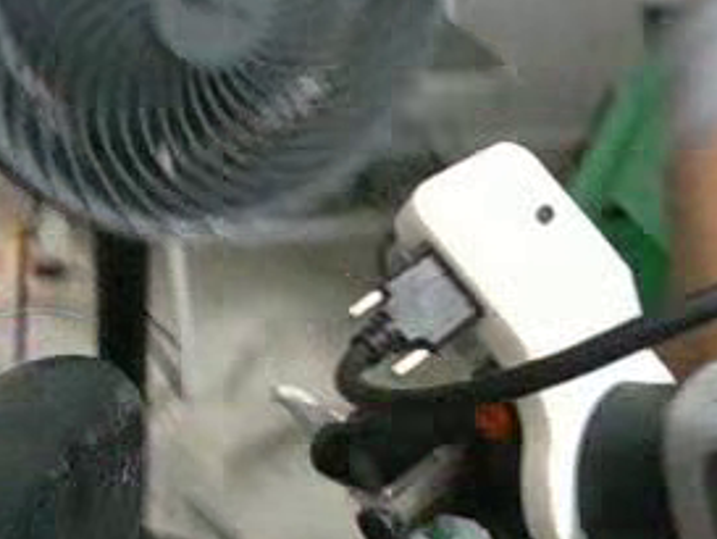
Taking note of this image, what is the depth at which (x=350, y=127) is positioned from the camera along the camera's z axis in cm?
57.3

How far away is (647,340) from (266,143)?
0.361 metres

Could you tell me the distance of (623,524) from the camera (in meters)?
0.241

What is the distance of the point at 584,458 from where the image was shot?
242 millimetres

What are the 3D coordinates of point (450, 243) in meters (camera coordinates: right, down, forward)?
(0.020, -0.005, 0.231)

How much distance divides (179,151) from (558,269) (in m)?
0.339

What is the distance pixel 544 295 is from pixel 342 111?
1.143ft

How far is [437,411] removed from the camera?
0.236 metres

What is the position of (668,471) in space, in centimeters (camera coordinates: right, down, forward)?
(6.9, 4.5, 23.1)

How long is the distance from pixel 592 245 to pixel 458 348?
0.131 ft

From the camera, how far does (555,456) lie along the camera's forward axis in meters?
0.239

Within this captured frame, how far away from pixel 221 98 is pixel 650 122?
25.61 inches

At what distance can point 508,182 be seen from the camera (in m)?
0.243

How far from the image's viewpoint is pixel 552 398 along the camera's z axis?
23.8 cm

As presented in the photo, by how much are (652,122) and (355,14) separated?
60.0cm

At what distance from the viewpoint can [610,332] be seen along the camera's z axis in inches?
8.91

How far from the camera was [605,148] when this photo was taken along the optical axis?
3.696ft

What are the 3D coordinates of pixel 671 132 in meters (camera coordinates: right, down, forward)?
(0.248, -0.107, 0.844)
